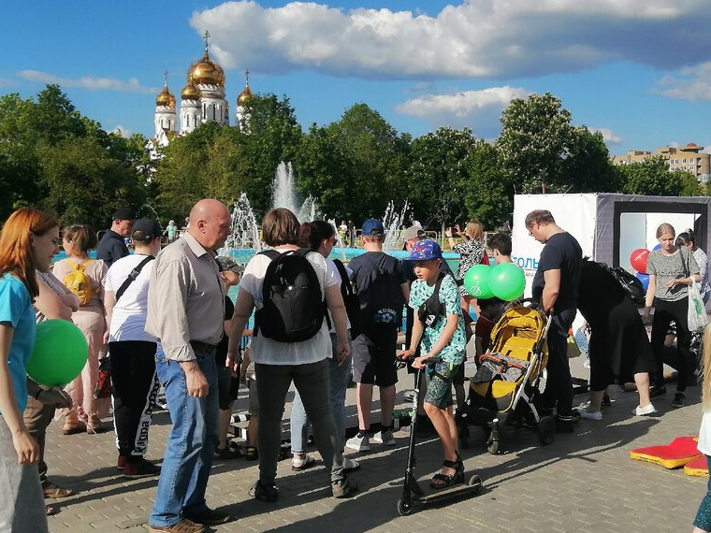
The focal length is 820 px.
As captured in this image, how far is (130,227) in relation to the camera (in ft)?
27.0

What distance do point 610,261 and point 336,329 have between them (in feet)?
29.1

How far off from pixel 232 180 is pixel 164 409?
57.0 meters

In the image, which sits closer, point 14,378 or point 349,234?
point 14,378

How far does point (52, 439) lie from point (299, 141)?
62954 mm

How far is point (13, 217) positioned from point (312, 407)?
254 cm

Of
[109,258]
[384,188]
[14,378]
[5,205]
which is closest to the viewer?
[14,378]

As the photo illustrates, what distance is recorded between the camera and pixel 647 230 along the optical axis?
1390 centimetres

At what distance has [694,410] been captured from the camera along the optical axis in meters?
8.57

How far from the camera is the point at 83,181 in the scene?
2271 inches

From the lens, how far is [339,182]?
68.6 m

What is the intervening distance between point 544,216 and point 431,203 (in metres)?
65.2

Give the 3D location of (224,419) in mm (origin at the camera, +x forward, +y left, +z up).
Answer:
(7095, 1086, -1283)

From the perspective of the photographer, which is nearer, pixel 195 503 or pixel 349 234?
pixel 195 503

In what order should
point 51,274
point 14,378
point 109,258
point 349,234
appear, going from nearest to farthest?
point 14,378 < point 51,274 < point 109,258 < point 349,234

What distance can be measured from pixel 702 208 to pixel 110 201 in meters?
49.3

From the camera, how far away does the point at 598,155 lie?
6996 centimetres

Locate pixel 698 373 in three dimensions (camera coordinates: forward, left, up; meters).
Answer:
(10.29, -4.42, -1.39)

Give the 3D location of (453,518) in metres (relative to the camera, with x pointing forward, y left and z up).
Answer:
(5.54, -0.66, -1.69)

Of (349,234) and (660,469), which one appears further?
(349,234)

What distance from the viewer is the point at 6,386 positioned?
374cm

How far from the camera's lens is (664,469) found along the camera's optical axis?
6.49m

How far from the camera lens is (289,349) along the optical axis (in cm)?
561
